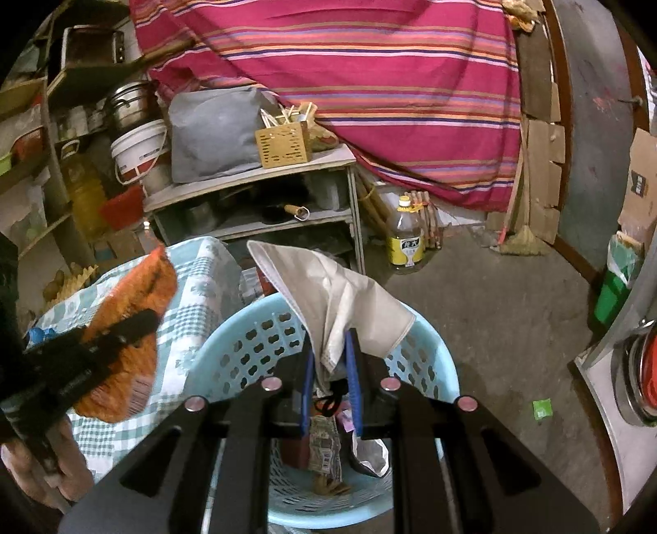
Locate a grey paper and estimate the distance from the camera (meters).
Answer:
(341, 308), 0.122 meters

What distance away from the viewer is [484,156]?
996 mm

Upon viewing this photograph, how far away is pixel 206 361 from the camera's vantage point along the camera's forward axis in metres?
0.223

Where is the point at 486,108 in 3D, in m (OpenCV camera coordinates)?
(0.747, -0.767, 0.848)

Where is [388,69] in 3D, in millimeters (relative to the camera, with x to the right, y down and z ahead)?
(242, -827, 782)

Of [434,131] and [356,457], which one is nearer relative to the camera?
[356,457]

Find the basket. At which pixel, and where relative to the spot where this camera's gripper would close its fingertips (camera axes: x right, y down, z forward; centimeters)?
(427,349), offset (9.2, 4.0, 9.1)

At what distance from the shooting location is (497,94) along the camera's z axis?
79.6cm

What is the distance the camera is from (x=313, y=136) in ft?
2.591

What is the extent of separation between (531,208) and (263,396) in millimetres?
1582

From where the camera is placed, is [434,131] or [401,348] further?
[434,131]

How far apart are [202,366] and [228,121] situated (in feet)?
2.524

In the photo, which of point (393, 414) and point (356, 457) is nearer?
point (393, 414)

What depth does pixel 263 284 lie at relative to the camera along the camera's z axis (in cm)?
100.4

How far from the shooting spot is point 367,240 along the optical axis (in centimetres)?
122.8

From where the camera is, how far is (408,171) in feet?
3.499

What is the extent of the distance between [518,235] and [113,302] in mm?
1511

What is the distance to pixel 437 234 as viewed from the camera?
1230 millimetres

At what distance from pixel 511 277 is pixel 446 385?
106.7 centimetres
